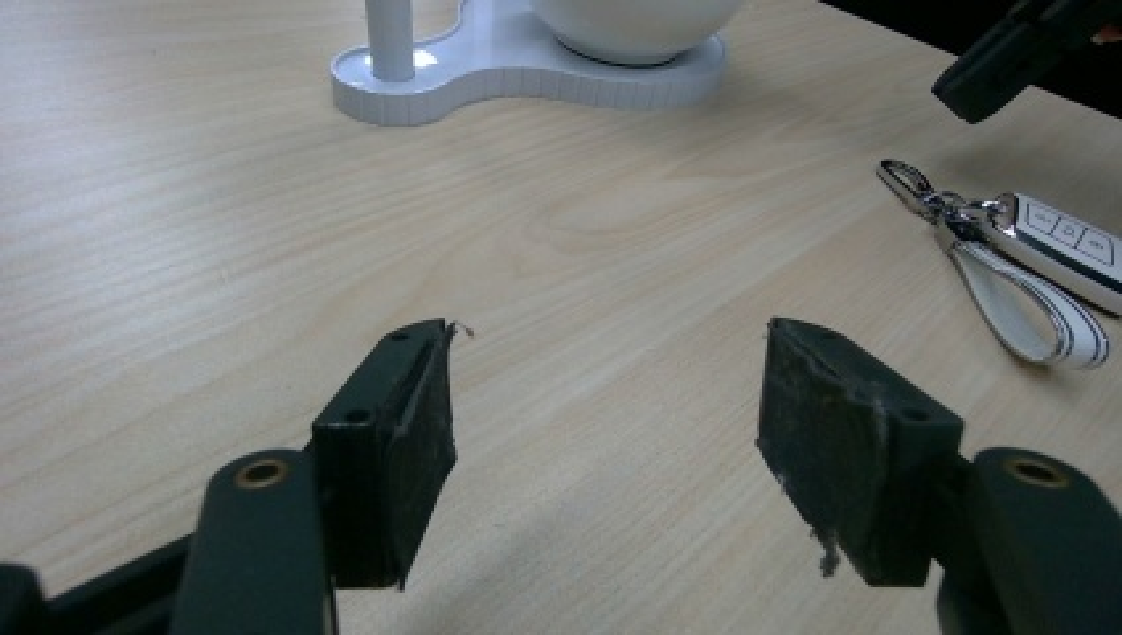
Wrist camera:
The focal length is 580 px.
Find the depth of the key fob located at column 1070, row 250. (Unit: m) Around 0.239 metres.
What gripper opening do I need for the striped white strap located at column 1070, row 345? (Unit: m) Around 0.026 metres.
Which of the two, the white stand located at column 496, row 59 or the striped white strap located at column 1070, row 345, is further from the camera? The white stand.
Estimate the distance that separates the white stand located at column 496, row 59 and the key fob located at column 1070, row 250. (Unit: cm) Around 27.5 centimetres.
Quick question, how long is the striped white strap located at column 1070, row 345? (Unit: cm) Around 6.6 centimetres.
